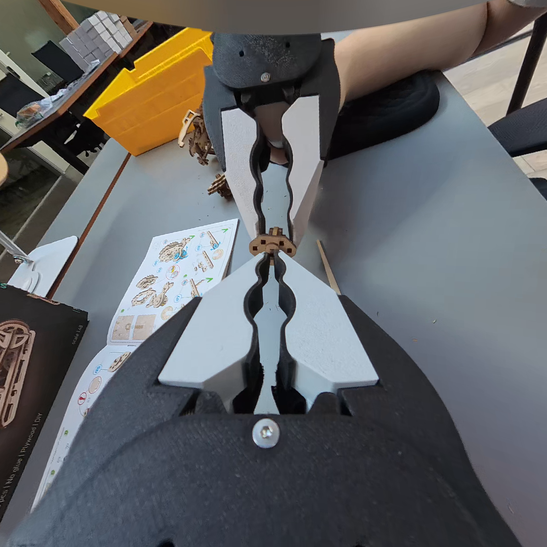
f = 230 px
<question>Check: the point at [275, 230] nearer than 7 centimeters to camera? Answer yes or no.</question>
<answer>No</answer>
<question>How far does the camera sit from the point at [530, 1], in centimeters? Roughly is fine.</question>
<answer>21 centimeters</answer>
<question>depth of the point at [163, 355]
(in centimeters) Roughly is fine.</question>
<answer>7 centimeters</answer>
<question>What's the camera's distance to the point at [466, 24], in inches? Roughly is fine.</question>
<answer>9 inches</answer>
